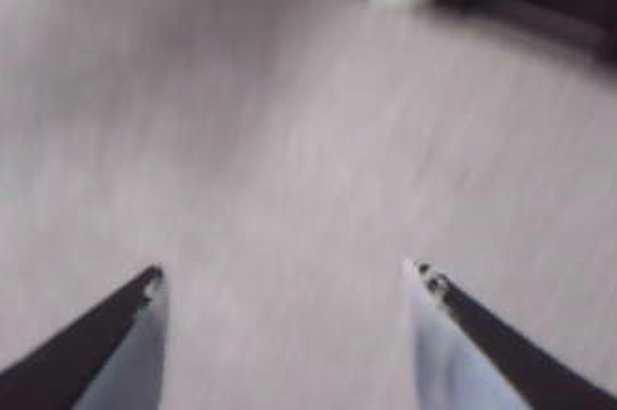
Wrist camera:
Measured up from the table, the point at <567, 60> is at 0.0 centimetres.
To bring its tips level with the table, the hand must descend 36.2 centimetres.
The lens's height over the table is 49.2 centimetres.
